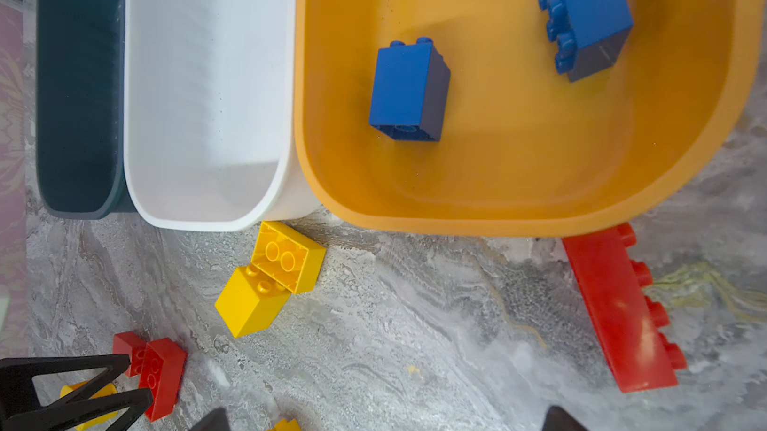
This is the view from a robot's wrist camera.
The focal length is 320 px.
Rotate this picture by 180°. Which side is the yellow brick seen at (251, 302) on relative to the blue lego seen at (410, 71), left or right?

right

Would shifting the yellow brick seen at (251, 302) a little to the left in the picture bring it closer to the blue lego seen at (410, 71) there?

no

